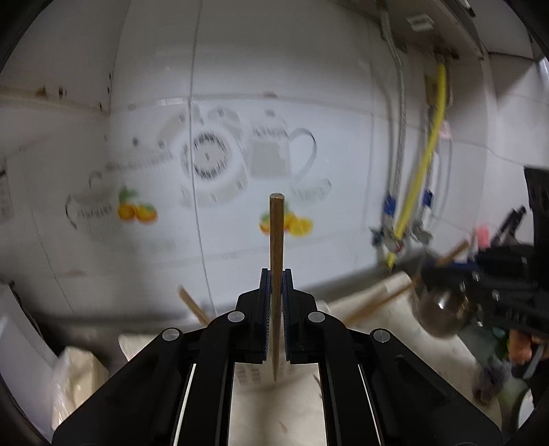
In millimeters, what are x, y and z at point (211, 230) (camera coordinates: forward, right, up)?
(319, -101, -13)

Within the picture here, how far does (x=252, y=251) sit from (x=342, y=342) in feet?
0.99

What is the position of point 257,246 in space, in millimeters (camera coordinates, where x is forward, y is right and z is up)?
(359, -33, -43)

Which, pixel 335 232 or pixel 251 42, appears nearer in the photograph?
pixel 251 42

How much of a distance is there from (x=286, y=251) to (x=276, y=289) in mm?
273

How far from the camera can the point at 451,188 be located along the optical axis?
45.7 centimetres

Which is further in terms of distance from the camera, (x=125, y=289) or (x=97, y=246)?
(x=125, y=289)

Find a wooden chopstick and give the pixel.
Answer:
(276, 240)

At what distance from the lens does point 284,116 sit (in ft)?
0.97

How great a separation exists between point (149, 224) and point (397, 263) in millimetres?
590

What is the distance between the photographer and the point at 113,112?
0.655ft

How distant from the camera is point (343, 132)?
0.34 metres

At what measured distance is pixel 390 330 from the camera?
1.375 ft

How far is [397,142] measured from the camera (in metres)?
0.39

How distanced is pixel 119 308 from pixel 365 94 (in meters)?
0.63

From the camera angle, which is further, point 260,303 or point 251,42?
point 251,42

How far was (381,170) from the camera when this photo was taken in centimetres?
40.4

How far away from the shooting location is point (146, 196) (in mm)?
264
